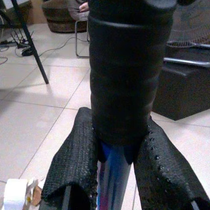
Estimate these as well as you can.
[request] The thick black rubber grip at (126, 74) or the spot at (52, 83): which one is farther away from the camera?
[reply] spot at (52, 83)
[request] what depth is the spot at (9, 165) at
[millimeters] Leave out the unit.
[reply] 872
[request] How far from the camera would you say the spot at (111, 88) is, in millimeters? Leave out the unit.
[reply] 59
